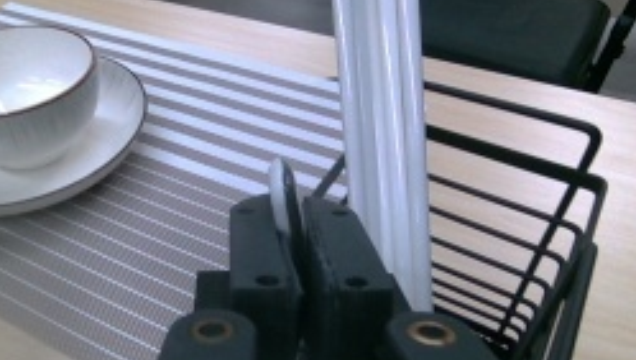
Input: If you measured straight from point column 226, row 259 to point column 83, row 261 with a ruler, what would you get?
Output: 3.4 inches
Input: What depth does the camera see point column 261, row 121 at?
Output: 17.0 inches
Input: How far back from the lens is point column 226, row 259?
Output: 12.9 inches
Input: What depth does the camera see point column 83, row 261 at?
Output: 12.6 inches
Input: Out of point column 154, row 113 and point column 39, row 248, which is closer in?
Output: point column 39, row 248
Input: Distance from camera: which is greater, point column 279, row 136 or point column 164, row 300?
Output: point column 279, row 136
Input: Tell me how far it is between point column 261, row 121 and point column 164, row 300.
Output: 6.9 inches
